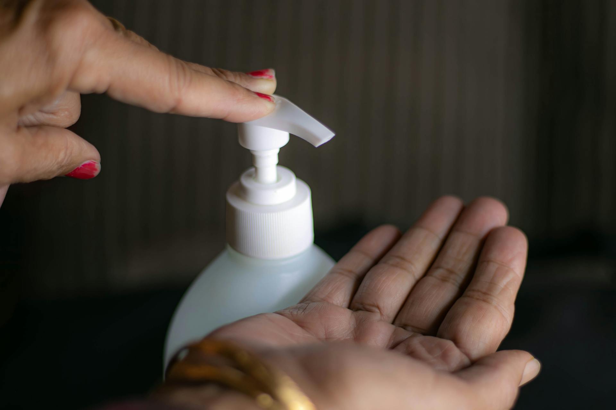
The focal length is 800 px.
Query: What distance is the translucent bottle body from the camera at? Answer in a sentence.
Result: Along the camera's viewing axis, the translucent bottle body is 29.8 cm out.
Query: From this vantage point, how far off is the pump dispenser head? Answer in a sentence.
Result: The range from the camera to the pump dispenser head is 29.3 cm.
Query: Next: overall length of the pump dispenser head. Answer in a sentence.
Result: The longest measurement of the pump dispenser head is around 5.9 cm.
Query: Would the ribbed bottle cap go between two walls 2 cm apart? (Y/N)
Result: N
